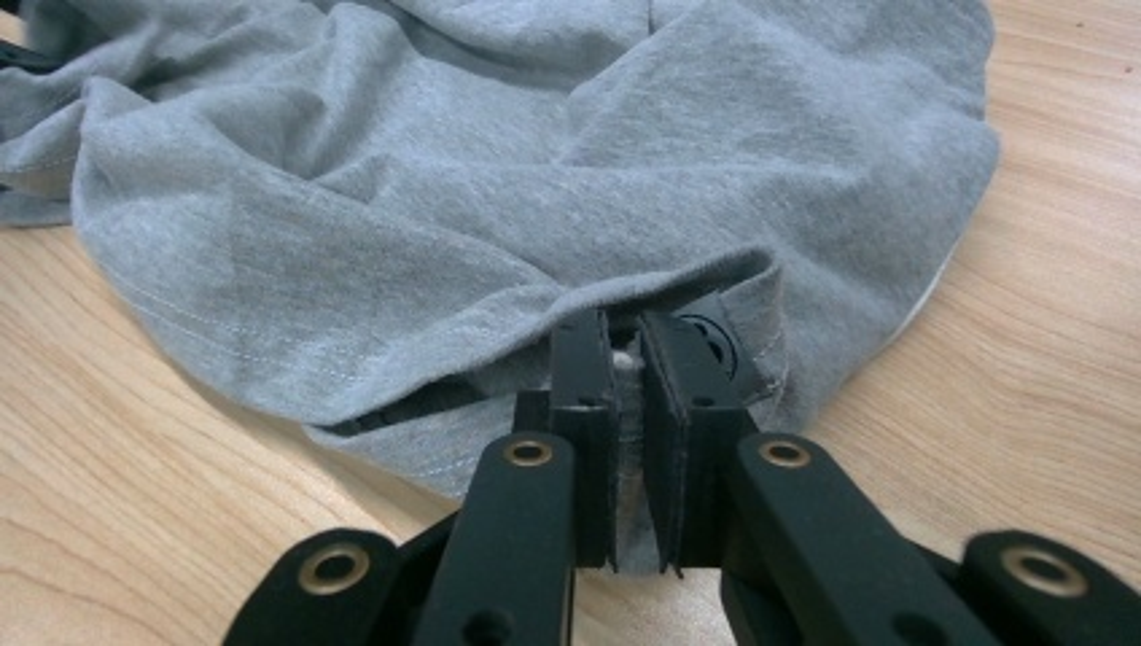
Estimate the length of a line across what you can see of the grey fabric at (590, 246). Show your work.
True size ≈ 24.6 cm
Endpoints: (87, 246), (951, 246)
Apparent size = 951 - 87 = 864 px
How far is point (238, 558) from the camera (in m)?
0.137
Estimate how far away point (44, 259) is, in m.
0.192
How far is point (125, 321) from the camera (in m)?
0.177
